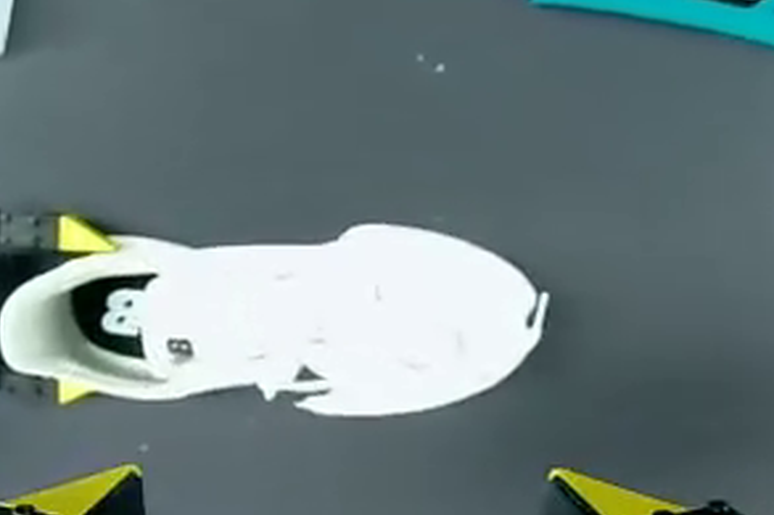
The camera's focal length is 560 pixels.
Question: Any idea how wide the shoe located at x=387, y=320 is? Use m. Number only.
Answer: 0.075

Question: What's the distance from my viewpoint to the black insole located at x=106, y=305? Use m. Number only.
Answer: 0.316

